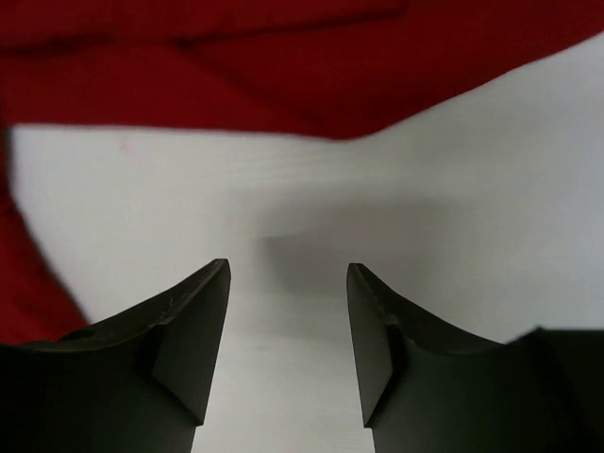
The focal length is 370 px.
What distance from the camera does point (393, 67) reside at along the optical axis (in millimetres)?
132

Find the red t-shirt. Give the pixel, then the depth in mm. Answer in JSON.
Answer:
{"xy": [283, 66], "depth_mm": 139}

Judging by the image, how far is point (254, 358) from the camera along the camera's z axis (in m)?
0.215

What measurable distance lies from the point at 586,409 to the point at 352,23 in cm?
13.1

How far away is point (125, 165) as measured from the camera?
0.561 ft

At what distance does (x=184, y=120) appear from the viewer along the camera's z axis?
15.5 centimetres

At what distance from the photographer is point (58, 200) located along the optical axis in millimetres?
187

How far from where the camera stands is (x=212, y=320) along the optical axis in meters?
0.129

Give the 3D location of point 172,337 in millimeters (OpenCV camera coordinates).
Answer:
(-32, 26, 89)

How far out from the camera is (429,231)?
0.159 meters

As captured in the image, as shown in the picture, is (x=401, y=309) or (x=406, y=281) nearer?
(x=401, y=309)

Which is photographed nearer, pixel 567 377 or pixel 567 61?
pixel 567 377

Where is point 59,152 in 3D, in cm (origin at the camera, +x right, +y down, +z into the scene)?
(-11.6, -3.8, 17.4)

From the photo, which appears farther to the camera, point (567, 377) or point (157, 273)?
point (157, 273)

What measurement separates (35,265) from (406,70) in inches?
8.64

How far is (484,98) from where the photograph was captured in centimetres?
13.2

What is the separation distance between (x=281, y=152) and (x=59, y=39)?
0.325ft

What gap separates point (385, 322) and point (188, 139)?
116 mm
